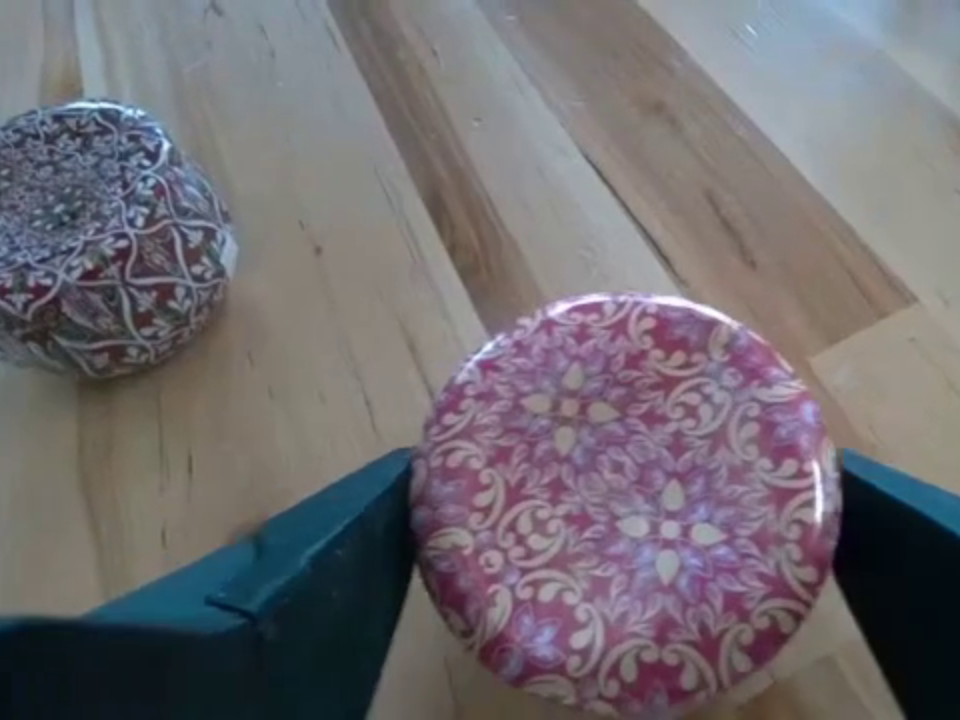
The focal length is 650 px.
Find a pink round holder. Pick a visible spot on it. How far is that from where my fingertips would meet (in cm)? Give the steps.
Where the fingertips would meet: pixel (632, 472), depth ≈ 10.9 cm
Pink round holder: pixel (625, 491), depth ≈ 9.0 cm
Forward = object depth - fingertip depth = 9.0 - 10.9 = -1.9 cm
Right of the fingertips ≈ -0.3 cm
Down from the fingertips ≈ -0.1 cm
Distance = √(forward² + right² + down²) = √((-1.9)² + (-0.3)² + (-0.1)²) = 1.9 cm
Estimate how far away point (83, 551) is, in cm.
14.1
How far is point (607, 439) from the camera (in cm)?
9.3
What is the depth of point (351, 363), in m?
0.154
